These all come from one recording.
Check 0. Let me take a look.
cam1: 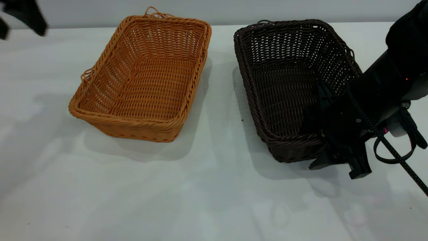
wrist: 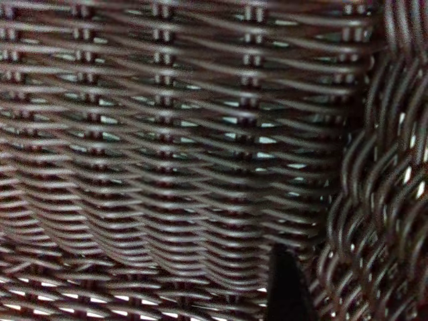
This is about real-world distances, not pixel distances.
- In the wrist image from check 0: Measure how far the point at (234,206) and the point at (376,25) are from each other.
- 8.6 cm
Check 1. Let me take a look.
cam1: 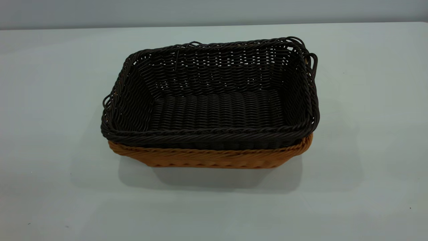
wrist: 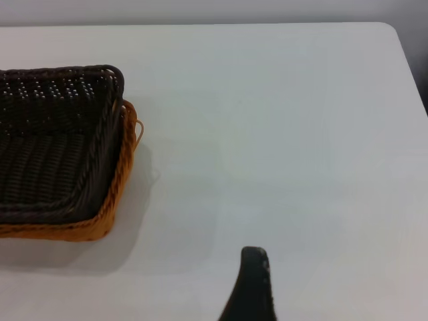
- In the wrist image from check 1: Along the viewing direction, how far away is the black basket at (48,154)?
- 55.4 cm
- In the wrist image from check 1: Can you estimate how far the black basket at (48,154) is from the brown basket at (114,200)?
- 15.5 cm
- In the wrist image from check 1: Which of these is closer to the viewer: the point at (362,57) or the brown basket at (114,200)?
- the brown basket at (114,200)
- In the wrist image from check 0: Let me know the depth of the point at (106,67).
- 15.0 cm
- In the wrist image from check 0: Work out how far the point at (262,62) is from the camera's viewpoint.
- 13.8 cm
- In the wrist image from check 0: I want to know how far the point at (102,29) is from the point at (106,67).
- 1.3 cm
